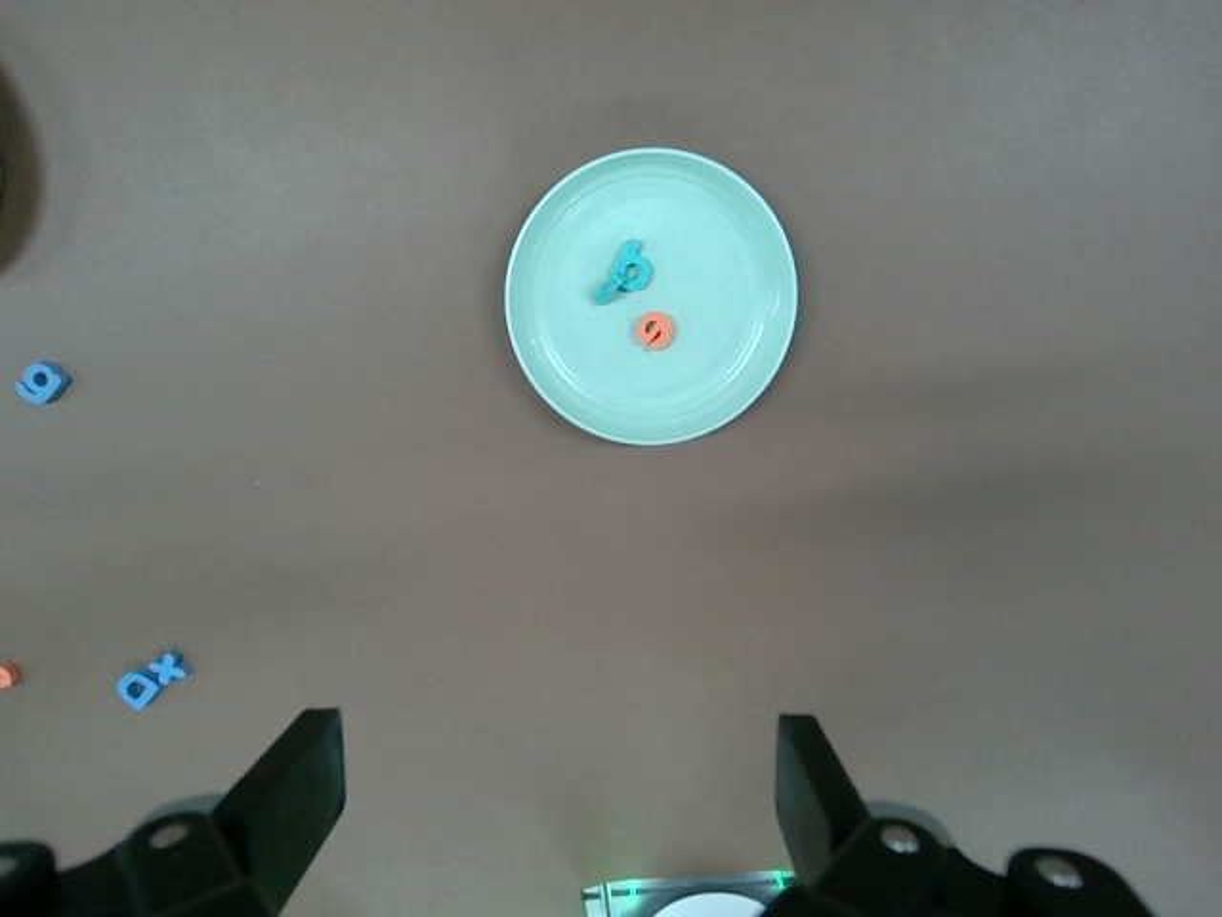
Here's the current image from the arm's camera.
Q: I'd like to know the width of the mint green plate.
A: Around 19.7 cm
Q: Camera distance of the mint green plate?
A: Around 50.9 cm
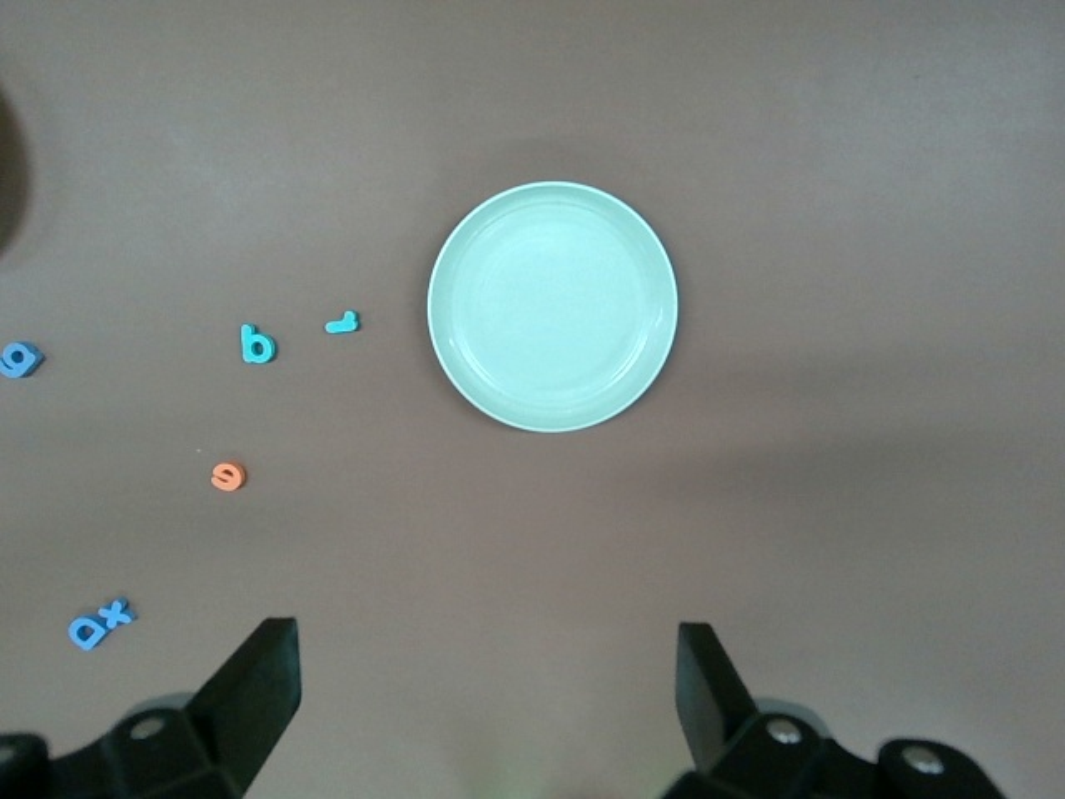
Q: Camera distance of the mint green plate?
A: Around 52.7 cm
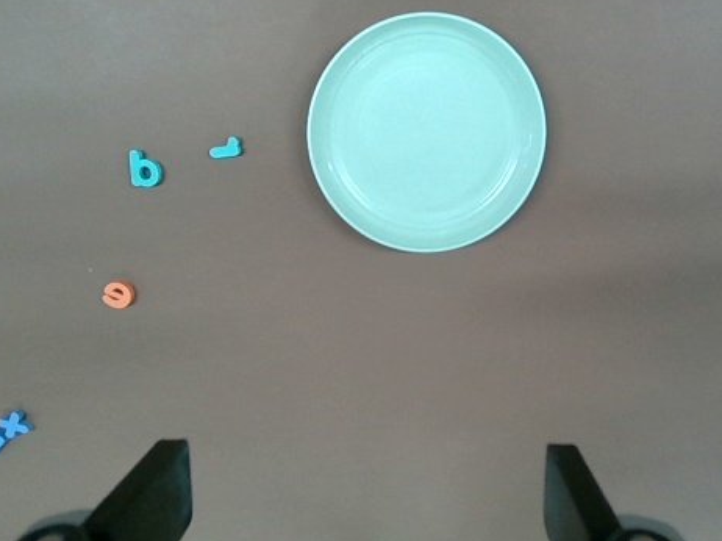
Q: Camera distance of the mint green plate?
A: Around 51.7 cm
